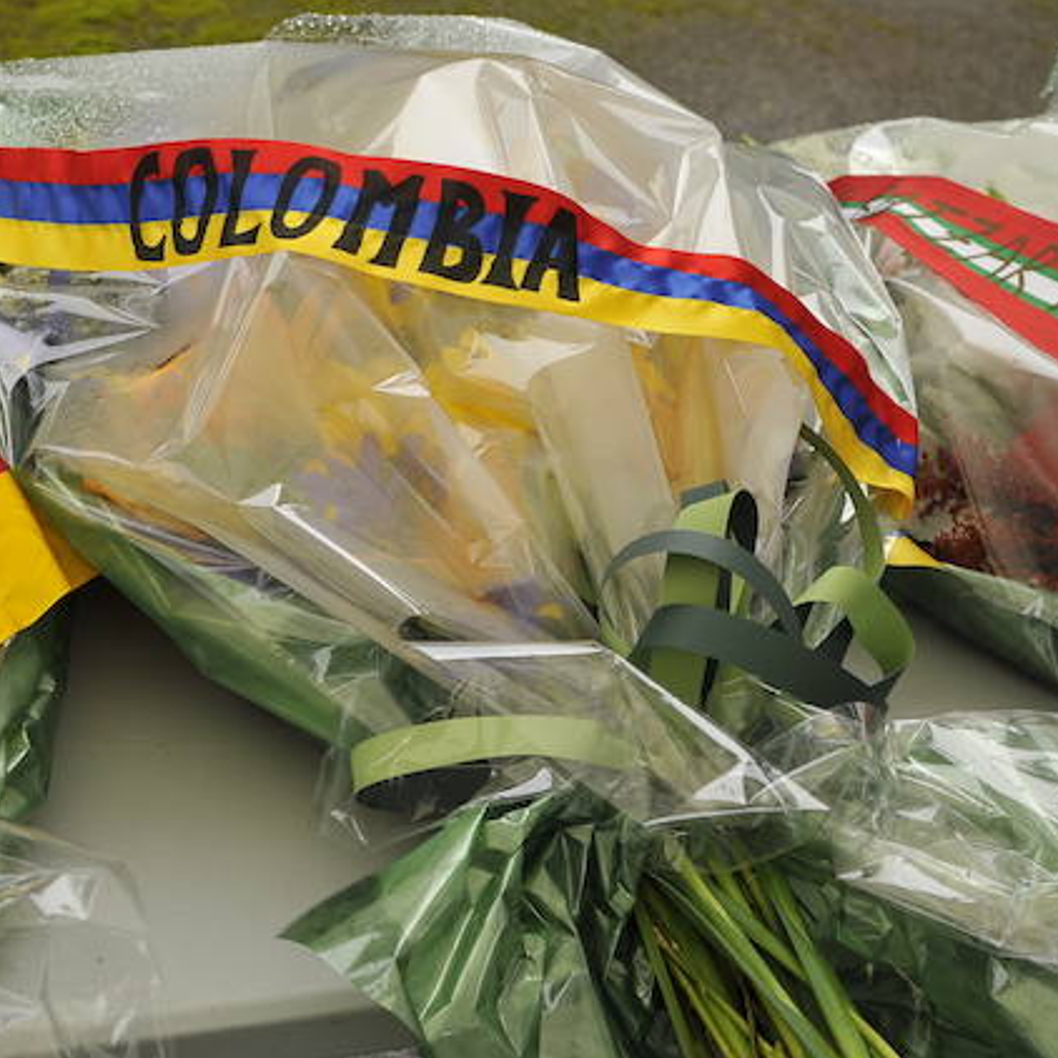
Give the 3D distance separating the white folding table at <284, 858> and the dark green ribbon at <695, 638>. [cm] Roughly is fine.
Approximately 21 cm.
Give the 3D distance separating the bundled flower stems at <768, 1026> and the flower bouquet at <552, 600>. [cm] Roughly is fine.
Approximately 21 cm.
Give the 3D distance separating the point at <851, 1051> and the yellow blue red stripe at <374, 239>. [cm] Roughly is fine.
Approximately 40 cm.
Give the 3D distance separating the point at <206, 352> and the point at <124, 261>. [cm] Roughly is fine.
Approximately 6 cm.
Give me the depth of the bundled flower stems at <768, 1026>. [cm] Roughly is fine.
The bundled flower stems at <768, 1026> sits about 98 cm away.
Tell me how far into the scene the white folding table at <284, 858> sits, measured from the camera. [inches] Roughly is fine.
Looks like 41 in.
